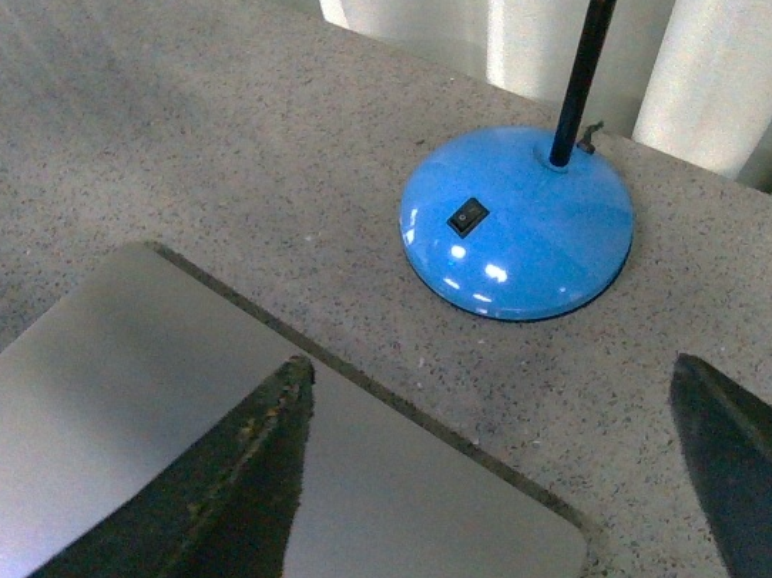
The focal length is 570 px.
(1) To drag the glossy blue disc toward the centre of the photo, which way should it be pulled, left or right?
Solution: Left
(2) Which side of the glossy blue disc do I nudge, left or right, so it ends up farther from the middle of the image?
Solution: Left
